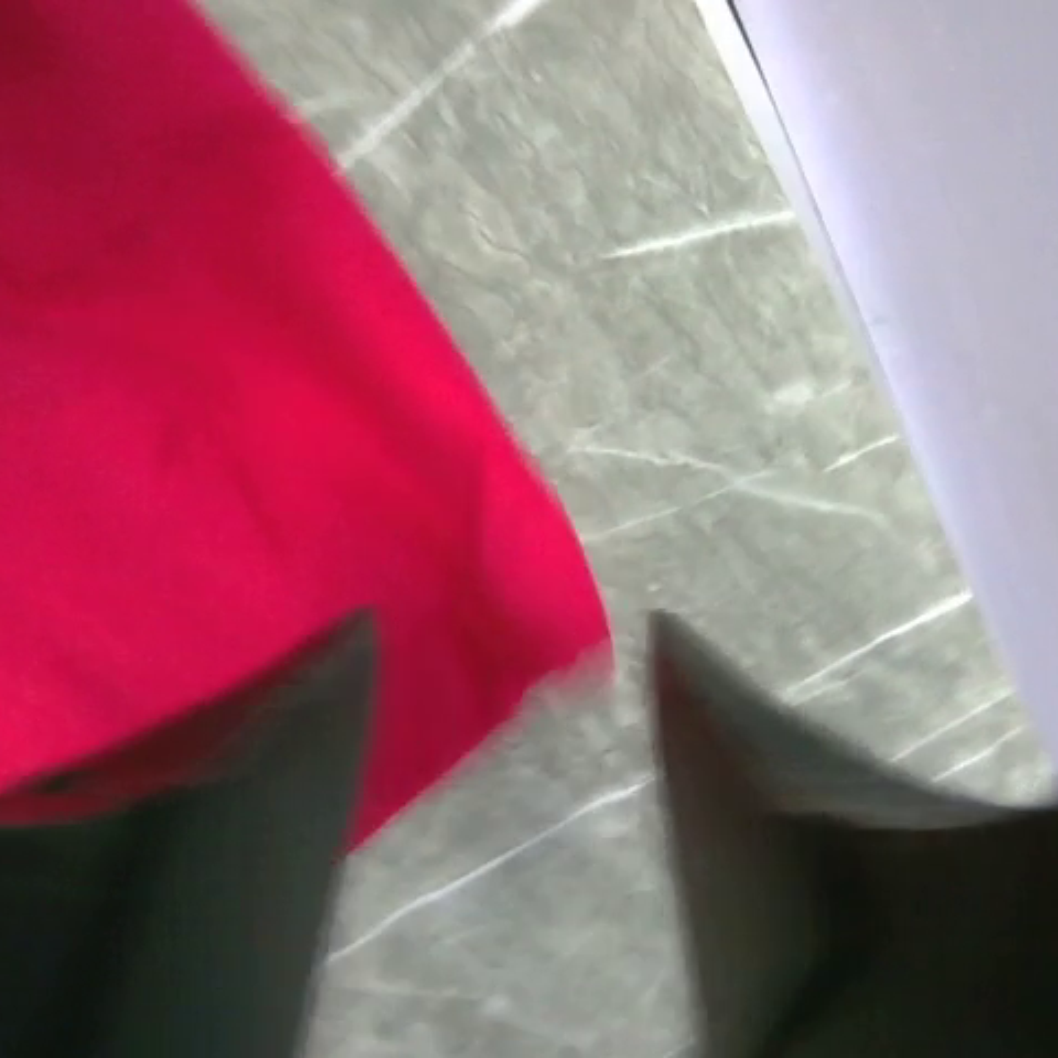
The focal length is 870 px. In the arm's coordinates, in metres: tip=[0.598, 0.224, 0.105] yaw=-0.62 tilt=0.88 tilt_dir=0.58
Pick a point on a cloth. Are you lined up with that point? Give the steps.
Cloth: pixel (153, 424)
Going straight down, the gripper lands at: (399, 578)
Gap right in the image ≈ -0.056 m
Gap up in the image ≈ 0.037 m
Image right, in the arm's axes = (cos(yaw), sin(yaw)) = (cos(-0.62), sin(-0.62)) = (0.814, -0.581)
Image up, in the arm's axes = (-sin(yaw), cos(yaw)) = (0.581, 0.814)
Move = gap right * image right + gap up * image up = -0.056 * (0.814, -0.581) + 0.037 * (0.581, 0.814) = (-0.024, 0.063) m
Goal = tip + move = (0.598, 0.224) + (-0.024, 0.063) = (0.574, 0.287) m
Length of the move = sqrt((-0.024)^2 + 0.063^2) = 0.067 m
Lined up (within 0.02 m)? 0.067 >= 0.02, so no
